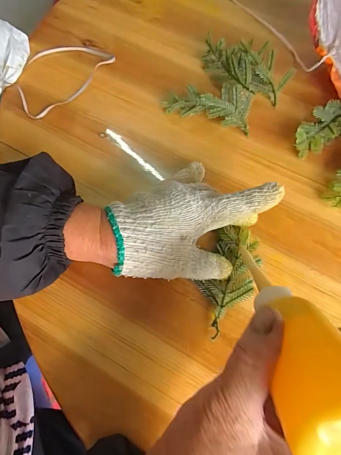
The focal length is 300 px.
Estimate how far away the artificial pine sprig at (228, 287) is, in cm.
30.9
